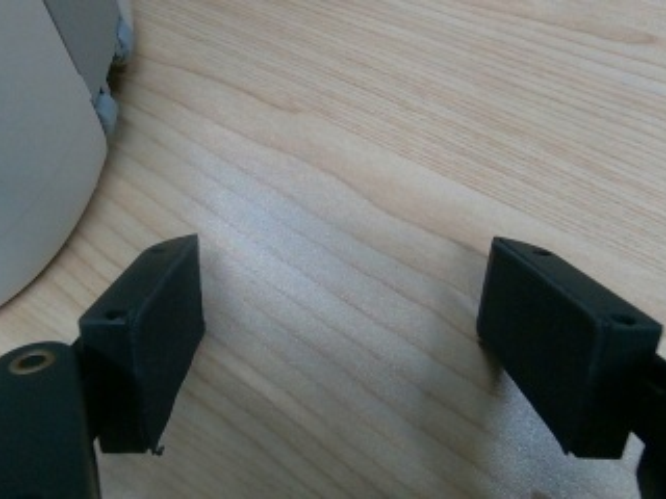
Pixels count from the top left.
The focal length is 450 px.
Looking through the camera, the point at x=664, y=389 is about 6.4 centimeters away.
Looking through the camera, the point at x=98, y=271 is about 11.0 centimeters away.
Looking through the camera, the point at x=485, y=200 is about 12.8 centimeters away.
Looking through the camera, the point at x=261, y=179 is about 12.7 centimeters away.
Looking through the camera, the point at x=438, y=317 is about 11.0 centimeters away.
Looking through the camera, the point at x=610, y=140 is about 14.2 centimeters away.
